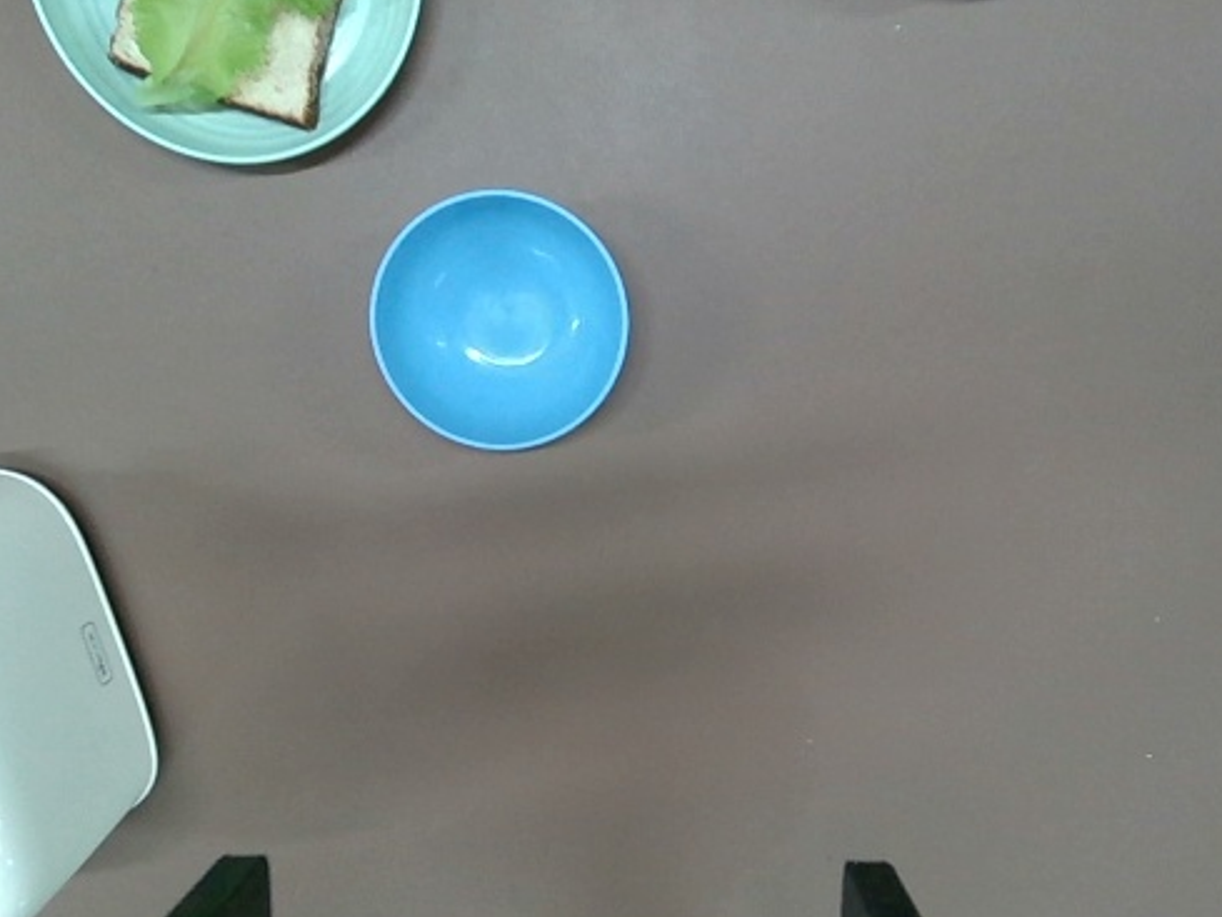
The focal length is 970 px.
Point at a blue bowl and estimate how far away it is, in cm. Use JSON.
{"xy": [501, 323], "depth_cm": 55.0}
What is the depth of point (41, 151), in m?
0.527
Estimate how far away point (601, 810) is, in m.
0.645
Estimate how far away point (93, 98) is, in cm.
52.1
